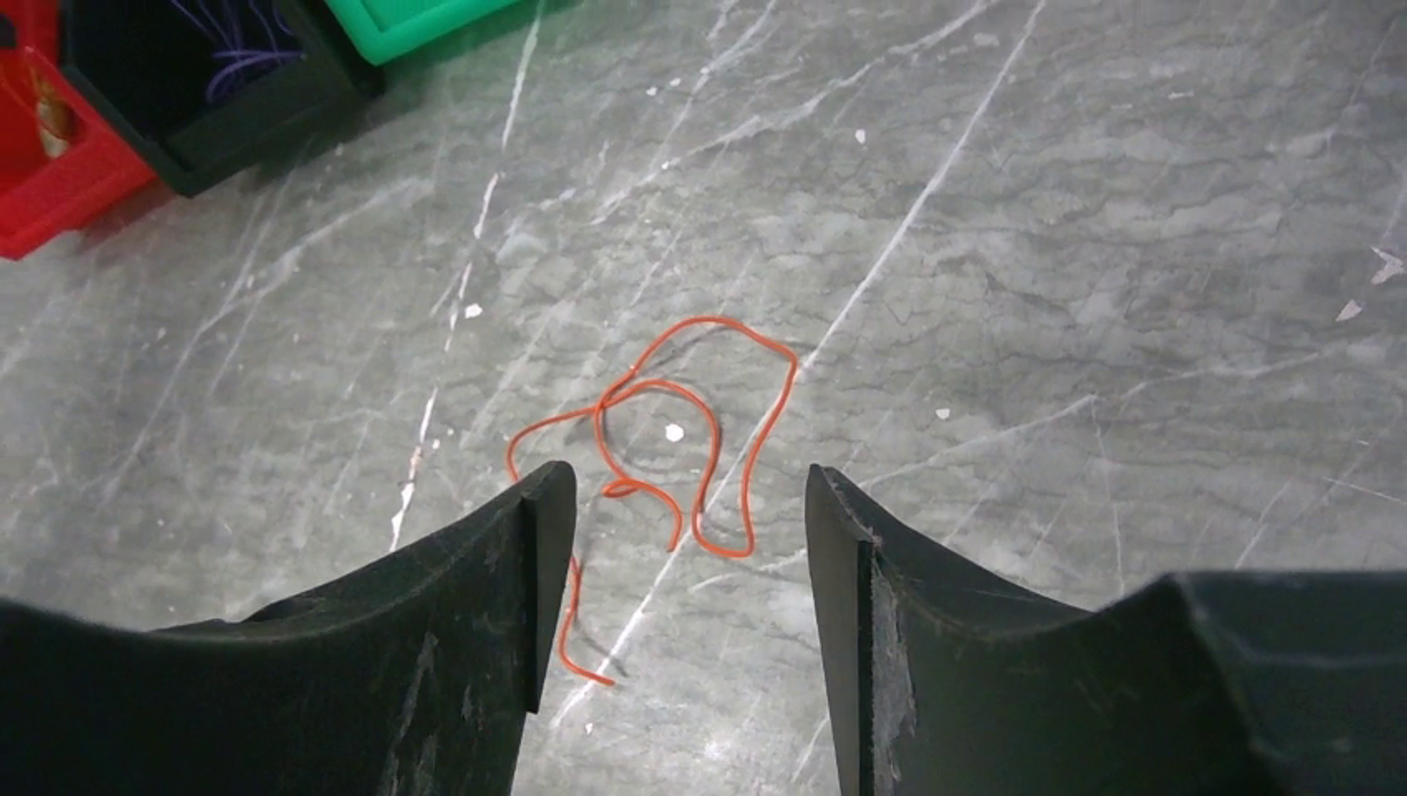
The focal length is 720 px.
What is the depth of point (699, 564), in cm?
26.3
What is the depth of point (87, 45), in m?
0.324
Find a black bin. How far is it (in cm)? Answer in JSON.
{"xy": [203, 116], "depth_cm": 33.2}
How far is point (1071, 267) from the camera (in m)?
0.236
